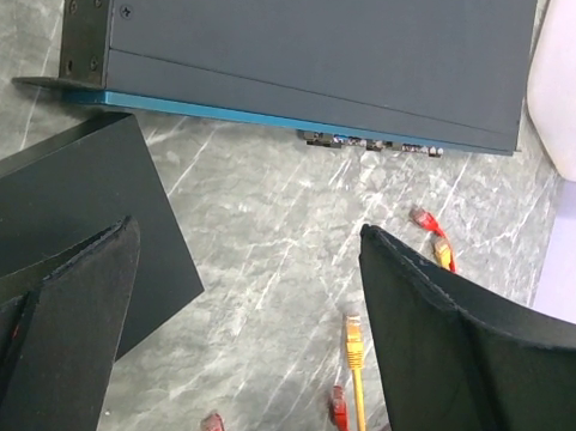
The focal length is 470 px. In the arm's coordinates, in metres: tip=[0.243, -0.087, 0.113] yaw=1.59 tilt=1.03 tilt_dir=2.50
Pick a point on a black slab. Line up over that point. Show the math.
Black slab: at (66, 211)
Where the gripper would land: (125, 198)
Error right in the image ≈ -0.026 m
Error up in the image ≈ -0.002 m
Image right, in the arm's axes = (cos(yaw), sin(yaw)) = (cos(1.59), sin(1.59)) = (-0.019, 1.000)
Image up, in the arm's axes = (-sin(yaw), cos(yaw)) = (-1.000, -0.019)
Move = error right * image right + error up * image up = -0.026 * (-0.019, 1.000) + (-0.002) * (-1.000, -0.019) = (0.002, -0.026) m
Target = tip + move = (0.243, -0.087) + (0.002, -0.026) = (0.245, -0.113) m
Distance to move = sqrt(0.002^2 + (-0.026)^2) = 0.026 m
Lined up before moving (within 0.02 m)? 0.026 >= 0.02, so no
